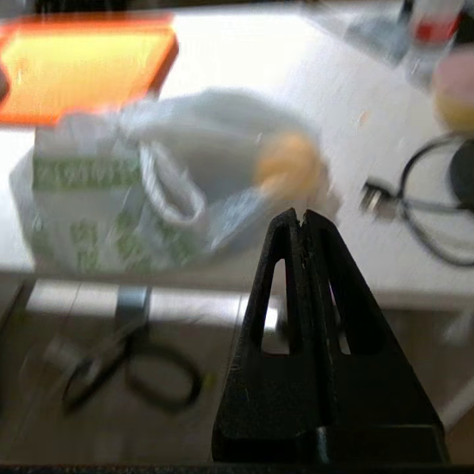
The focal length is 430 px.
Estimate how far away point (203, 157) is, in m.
0.45
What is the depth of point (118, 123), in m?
0.44
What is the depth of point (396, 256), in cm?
48.9
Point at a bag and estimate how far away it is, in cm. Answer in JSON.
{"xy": [159, 178], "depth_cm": 41.7}
